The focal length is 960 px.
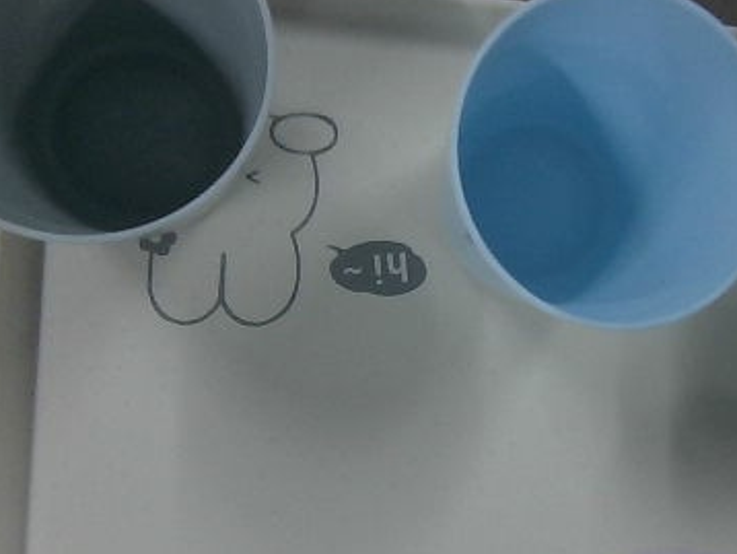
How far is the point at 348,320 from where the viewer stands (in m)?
0.284

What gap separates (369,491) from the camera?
0.282m

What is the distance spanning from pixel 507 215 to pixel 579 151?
0.099 feet

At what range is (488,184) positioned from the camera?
0.946ft

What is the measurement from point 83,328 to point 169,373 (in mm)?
26

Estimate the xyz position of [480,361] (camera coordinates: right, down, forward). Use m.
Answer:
(0.034, 0.025, 0.287)

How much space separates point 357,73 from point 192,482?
0.128 m

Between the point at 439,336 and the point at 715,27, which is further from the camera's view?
the point at 439,336

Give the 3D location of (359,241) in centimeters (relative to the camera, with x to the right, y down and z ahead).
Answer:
(-0.2, -1.0, 28.5)

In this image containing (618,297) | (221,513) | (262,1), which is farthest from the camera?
(221,513)

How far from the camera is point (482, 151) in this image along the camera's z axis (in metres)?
0.289

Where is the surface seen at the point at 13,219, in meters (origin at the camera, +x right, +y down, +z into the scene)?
(-0.072, -0.012, 0.207)

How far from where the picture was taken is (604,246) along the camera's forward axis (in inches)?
11.20

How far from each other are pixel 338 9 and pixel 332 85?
0.022 m

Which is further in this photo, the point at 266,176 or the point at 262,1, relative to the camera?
the point at 266,176

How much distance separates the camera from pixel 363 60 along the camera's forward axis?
288 mm

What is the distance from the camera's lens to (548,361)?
0.946 ft

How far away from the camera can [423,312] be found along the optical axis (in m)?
0.286

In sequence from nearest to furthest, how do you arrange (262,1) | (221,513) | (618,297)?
1. (262,1)
2. (618,297)
3. (221,513)

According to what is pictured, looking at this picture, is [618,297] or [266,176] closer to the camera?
[618,297]

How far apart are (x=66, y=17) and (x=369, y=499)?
0.154 m

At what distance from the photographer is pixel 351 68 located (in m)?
0.288
